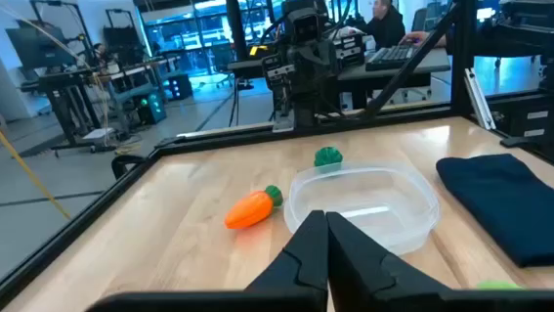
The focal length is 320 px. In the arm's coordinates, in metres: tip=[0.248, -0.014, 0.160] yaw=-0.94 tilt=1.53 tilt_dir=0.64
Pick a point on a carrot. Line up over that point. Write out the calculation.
Carrot: at (252, 208)
Going straight down, the gripper lands: below the picture
Error right in the picture ≈ -0.096 m
Error up in the picture ≈ 0.287 m
Picture right, in the arm's axes = (cos(yaw), sin(yaw)) = (cos(-0.94), sin(-0.94)) = (0.590, -0.808)
Picture up, in the arm's axes = (-sin(yaw), cos(yaw)) = (0.808, 0.590)
Move = error right × picture right + error up × picture up = -0.096 × (0.590, -0.808) + 0.287 × (0.808, 0.590) = (0.175, 0.247) m
Goal = tip + move = (0.248, -0.014) + (0.175, 0.247) = (0.423, 0.233) m
Distance to move = √(0.175² + 0.247²) = 0.303 m
Lined up before the move (within 0.02 m)? 0.303 ≥ 0.02, so no
